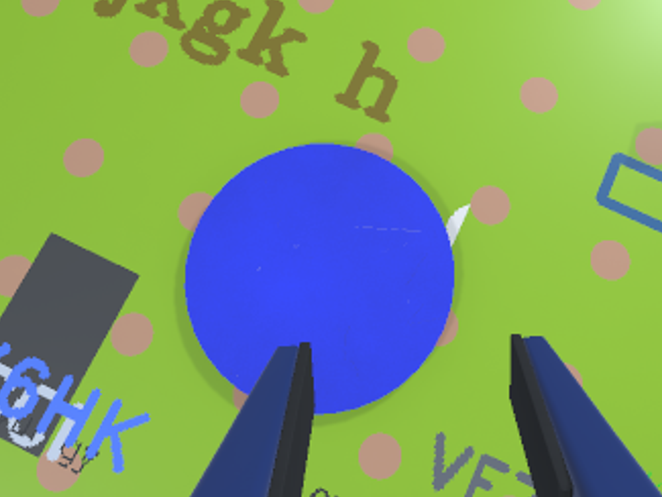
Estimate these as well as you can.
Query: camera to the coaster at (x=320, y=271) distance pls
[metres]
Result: Around 0.251 metres
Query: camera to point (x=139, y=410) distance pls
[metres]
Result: Around 0.252 metres
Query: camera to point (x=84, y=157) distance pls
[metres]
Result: Around 0.265 metres
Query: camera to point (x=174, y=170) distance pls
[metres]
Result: Around 0.263 metres
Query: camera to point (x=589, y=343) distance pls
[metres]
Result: Around 0.246 metres
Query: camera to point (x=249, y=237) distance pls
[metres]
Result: Around 0.254 metres
